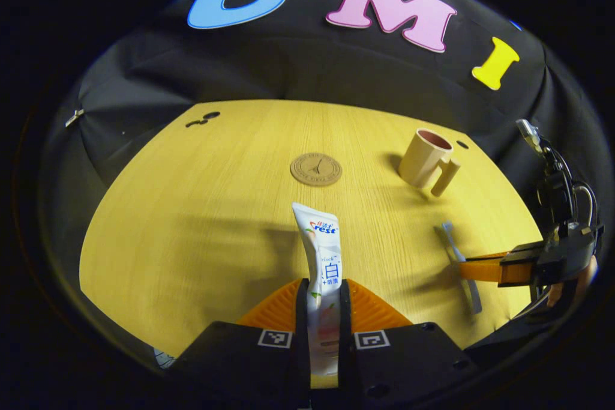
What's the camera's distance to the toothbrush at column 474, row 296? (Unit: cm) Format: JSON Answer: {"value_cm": 18.2}
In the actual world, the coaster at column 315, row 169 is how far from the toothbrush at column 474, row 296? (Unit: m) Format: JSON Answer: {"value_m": 0.351}
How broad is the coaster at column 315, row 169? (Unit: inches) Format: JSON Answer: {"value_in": 3.5}
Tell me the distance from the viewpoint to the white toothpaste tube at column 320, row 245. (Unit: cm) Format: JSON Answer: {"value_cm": 13.8}
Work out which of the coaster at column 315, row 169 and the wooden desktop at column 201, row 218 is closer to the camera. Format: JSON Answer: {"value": "wooden desktop"}
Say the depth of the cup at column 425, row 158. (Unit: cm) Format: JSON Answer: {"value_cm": 28.7}
